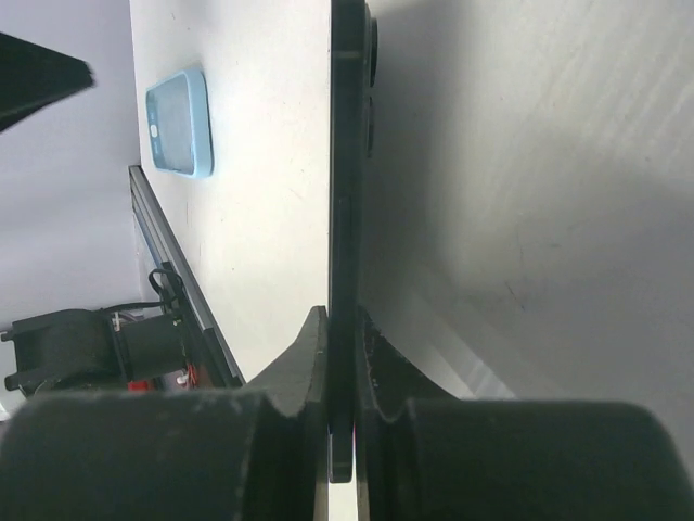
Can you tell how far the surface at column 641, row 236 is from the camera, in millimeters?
88 mm
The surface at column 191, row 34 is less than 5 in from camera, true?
No
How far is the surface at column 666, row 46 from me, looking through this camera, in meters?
0.079 m
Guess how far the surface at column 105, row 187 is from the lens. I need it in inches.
24.9 in
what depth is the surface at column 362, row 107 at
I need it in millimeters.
97 mm
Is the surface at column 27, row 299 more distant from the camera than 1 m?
No
